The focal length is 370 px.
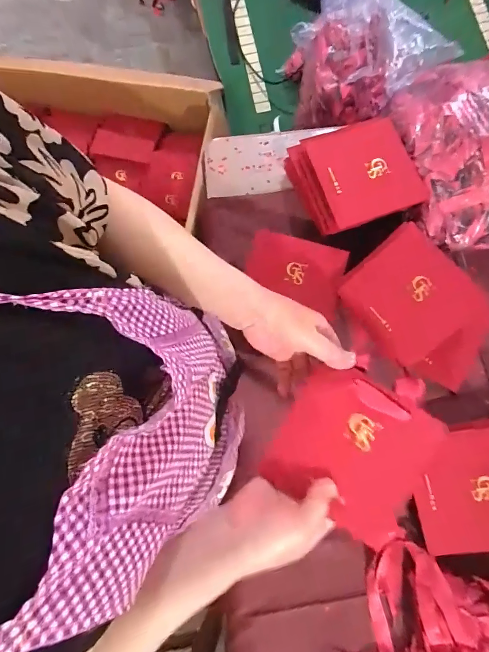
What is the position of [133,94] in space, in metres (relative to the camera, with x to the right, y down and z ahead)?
(-0.260, -0.550, 0.817)

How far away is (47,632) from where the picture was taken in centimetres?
22.0

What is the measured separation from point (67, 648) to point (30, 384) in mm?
237

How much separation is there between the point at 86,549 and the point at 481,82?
2.269ft

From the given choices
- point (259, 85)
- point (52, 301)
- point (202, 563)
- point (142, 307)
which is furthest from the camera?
point (259, 85)

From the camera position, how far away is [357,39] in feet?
1.95

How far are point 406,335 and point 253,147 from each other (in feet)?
1.32

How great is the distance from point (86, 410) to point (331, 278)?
38.9 centimetres

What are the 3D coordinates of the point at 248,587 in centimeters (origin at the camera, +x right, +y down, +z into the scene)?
(0.9, 33.6, 53.9)

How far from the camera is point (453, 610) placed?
1.608 feet

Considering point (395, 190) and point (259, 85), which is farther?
point (259, 85)

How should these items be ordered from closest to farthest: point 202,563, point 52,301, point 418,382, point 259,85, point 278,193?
point 52,301, point 202,563, point 418,382, point 278,193, point 259,85

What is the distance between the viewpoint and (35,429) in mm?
411

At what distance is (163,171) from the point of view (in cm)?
82.7

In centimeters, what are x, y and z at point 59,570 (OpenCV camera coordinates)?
(-9.4, 12.2, 21.8)

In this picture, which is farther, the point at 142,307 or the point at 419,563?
the point at 419,563

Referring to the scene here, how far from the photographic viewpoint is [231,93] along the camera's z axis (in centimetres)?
92.3

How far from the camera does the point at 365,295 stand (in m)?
0.50

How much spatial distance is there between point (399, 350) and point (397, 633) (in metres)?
0.37

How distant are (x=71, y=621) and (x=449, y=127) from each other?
0.64 m

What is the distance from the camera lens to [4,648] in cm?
20.2

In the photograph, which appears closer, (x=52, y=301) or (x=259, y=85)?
(x=52, y=301)

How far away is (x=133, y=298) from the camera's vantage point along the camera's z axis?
0.897 ft
